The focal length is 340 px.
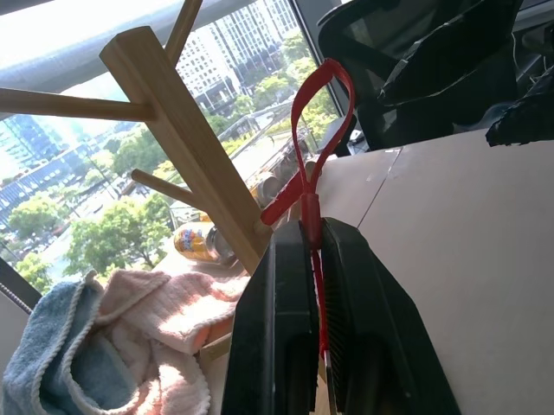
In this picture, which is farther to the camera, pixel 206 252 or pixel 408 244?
pixel 206 252

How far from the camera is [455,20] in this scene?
14.8cm

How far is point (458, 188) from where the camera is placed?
1.423ft

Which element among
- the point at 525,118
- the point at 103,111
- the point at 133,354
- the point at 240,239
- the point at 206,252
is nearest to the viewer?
the point at 525,118

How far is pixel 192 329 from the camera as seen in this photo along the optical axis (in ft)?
1.217

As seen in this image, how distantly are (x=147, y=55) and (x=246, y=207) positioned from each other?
10.6 cm

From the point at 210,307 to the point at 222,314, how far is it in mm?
21

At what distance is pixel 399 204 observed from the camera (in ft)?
1.527

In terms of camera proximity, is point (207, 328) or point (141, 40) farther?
point (207, 328)

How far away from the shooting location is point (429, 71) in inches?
6.08

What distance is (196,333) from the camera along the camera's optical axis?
37.0 cm

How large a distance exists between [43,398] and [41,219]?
2.253 ft

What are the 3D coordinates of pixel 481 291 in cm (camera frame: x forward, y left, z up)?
(29.8, -18.1, -7.4)

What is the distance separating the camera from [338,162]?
707 millimetres

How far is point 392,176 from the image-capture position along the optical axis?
53.7 centimetres

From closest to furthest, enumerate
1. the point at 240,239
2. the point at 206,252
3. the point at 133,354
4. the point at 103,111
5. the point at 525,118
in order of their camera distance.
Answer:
the point at 525,118 < the point at 103,111 < the point at 240,239 < the point at 133,354 < the point at 206,252

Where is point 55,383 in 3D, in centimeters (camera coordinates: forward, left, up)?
(25.5, 16.8, -13.3)

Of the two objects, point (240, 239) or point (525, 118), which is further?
point (240, 239)

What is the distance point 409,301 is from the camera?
0.066 meters

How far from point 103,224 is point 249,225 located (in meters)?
0.776

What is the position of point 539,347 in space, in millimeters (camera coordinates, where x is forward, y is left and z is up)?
(241, -189, -100)

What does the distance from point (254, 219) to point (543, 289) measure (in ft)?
0.800

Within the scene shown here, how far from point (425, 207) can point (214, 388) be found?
326 mm
